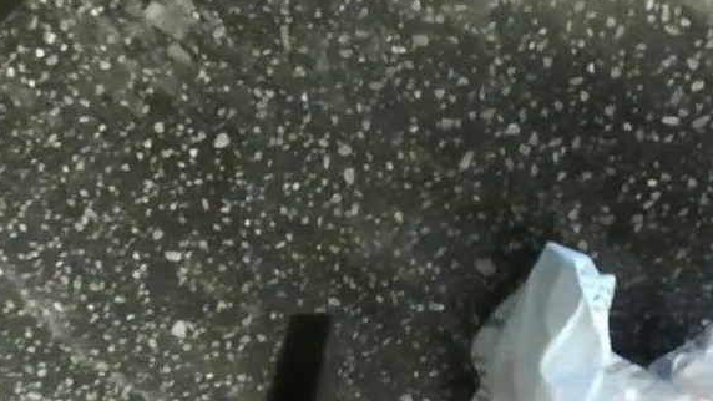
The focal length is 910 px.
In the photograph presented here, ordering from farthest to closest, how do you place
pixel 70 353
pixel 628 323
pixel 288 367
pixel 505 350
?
pixel 70 353, pixel 628 323, pixel 505 350, pixel 288 367

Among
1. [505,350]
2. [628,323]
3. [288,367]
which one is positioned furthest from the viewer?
[628,323]

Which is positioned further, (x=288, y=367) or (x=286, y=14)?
(x=286, y=14)

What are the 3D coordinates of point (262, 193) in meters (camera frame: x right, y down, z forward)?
(-0.023, -0.002, 0.229)

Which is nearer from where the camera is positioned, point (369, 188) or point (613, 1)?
point (613, 1)

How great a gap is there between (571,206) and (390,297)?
0.164 ft

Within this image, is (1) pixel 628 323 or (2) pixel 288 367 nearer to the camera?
(2) pixel 288 367

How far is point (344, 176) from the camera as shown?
0.22 m

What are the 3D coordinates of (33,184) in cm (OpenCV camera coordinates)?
(-8.3, -0.4, 24.1)

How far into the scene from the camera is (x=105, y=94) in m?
0.23

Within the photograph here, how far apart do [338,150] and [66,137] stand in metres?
0.07

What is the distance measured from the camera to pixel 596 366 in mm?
183

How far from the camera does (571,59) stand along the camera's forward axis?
8.09 inches

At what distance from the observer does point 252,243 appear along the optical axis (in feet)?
0.76

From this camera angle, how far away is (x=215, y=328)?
24.0 centimetres

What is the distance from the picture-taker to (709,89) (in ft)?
0.66

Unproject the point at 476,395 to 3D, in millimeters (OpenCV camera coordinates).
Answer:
(29, 46, 215)

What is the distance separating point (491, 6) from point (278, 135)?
0.06 m

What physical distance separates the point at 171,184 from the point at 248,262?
0.03 meters

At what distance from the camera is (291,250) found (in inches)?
9.08

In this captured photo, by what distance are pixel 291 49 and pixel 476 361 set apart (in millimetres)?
88

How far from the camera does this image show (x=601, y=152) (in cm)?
20.9
